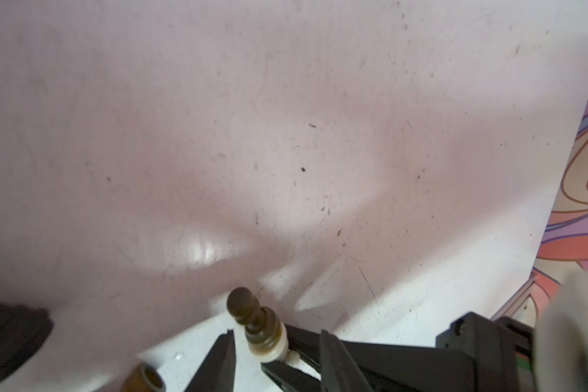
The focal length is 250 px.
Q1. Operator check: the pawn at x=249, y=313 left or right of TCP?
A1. left

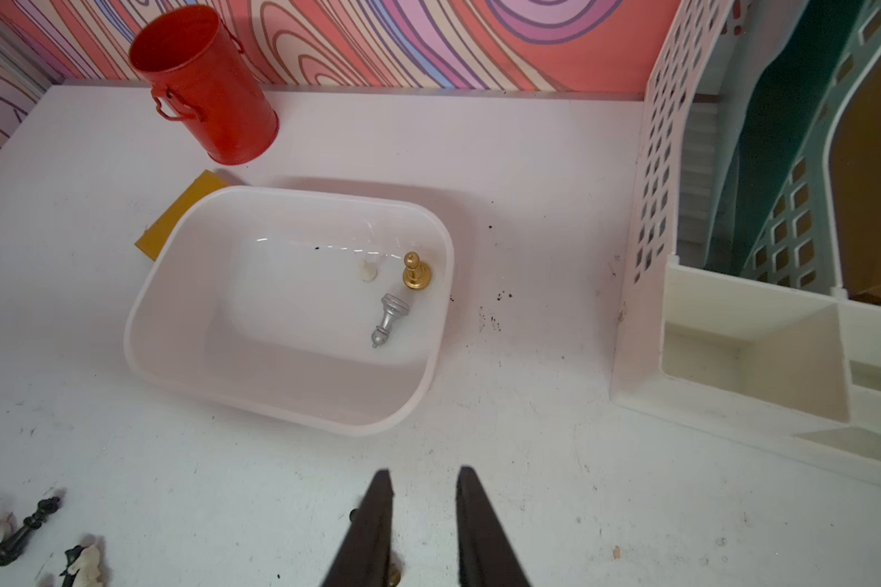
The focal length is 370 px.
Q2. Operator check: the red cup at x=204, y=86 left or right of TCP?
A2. left

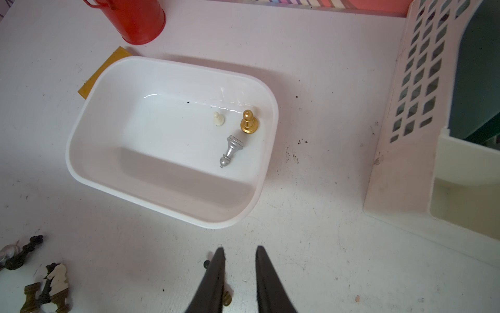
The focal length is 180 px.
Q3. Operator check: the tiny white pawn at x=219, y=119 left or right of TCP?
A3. left

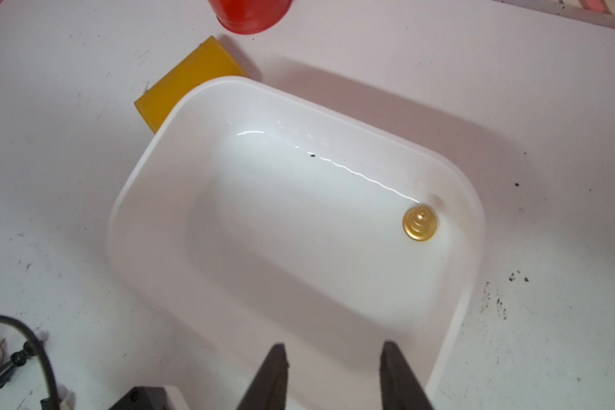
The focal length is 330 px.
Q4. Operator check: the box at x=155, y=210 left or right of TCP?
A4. left

